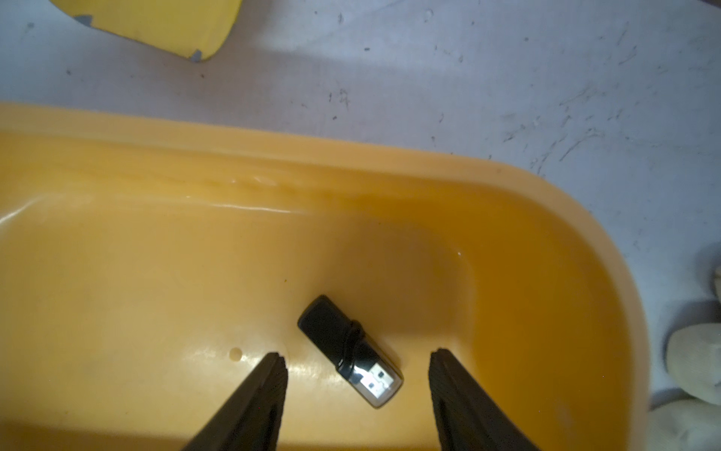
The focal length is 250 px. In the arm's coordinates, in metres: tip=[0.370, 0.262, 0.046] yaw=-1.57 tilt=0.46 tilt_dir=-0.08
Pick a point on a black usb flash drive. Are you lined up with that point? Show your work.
Black usb flash drive: at (344, 344)
Going straight down, the gripper lands at: (356, 343)
Error right in the picture ≈ -0.005 m
Error up in the picture ≈ 0.000 m
Picture right, in the arm's axes = (cos(yaw), sin(yaw)) = (cos(-1.57), sin(-1.57)) = (0.001, -1.000)
Picture up, in the arm's axes = (-sin(yaw), cos(yaw)) = (1.000, 0.001)
Move = error right × picture right + error up × picture up = -0.005 × (0.001, -1.000) + 0.000 × (1.000, 0.001) = (0.000, 0.005) m
Target = tip + move = (0.370, 0.262) + (0.000, 0.005) = (0.370, 0.267) m
Distance to move = √(0.000² + 0.005²) = 0.005 m
Lined up (within 0.02 m)? 0.005 < 0.02, so yes
